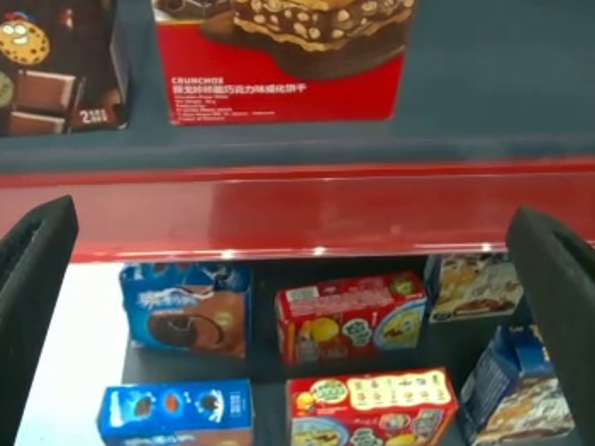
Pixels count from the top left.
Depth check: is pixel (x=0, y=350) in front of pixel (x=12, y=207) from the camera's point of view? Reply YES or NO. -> YES
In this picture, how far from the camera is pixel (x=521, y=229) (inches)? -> 5.0 inches
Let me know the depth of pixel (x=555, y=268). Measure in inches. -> 4.4 inches
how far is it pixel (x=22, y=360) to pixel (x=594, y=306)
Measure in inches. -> 3.9 inches
